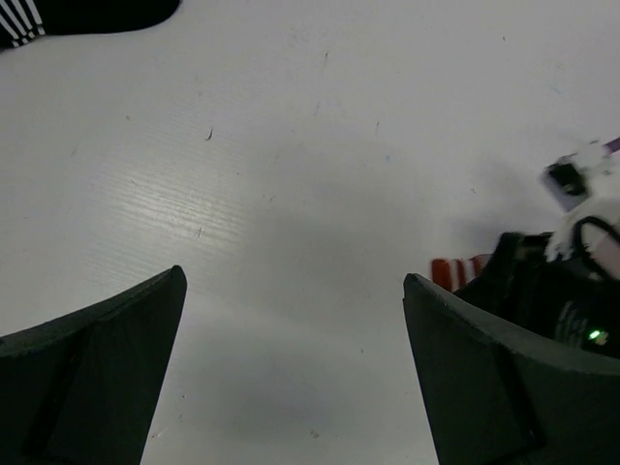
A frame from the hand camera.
Farther one, the spot at pixel [61, 180] or the spot at pixel [413, 107]?
Answer: Of the spot at pixel [61, 180] and the spot at pixel [413, 107], the more distant from the viewpoint is the spot at pixel [413, 107].
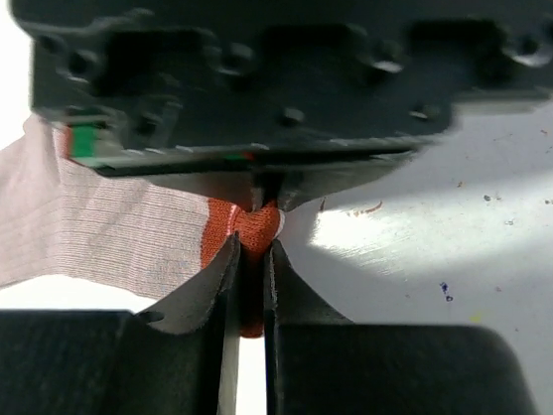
Farther one, the spot at pixel [125, 276] or the spot at pixel [202, 305]?
Answer: Of the spot at pixel [125, 276] and the spot at pixel [202, 305], the more distant from the viewpoint is the spot at pixel [125, 276].
